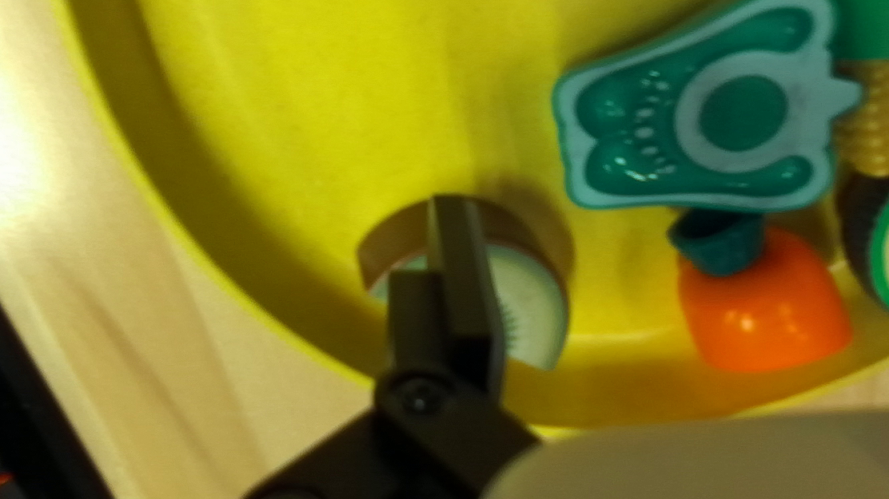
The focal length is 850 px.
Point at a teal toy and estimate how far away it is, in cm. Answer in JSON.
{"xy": [693, 116], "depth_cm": 17.2}
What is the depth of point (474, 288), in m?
0.117
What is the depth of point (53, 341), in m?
0.207
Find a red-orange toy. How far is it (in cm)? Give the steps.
Pixel: (767, 320)
Endpoints: (689, 328), (833, 280)
Span in the image = sqrt((833 - 689)^2 + (328 - 280)^2) = 152 px
True span ≈ 3.2 cm
Distance = focal length * true span / span in the image = 850 * 3.2 / 152 = 17.9 cm
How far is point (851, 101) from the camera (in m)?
0.167
